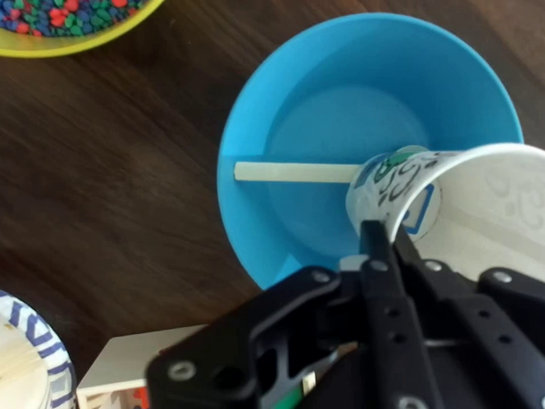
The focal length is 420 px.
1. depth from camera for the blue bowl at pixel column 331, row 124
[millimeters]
About 283 mm from the camera.
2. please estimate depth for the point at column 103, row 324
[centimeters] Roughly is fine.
30 cm.
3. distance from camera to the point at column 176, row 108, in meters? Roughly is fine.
Approximately 0.28 m.
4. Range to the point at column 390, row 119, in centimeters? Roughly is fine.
28 cm, roughly.
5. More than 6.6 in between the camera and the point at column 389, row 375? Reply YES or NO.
NO.
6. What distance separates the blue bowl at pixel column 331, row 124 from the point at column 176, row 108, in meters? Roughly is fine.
0.10 m or so.
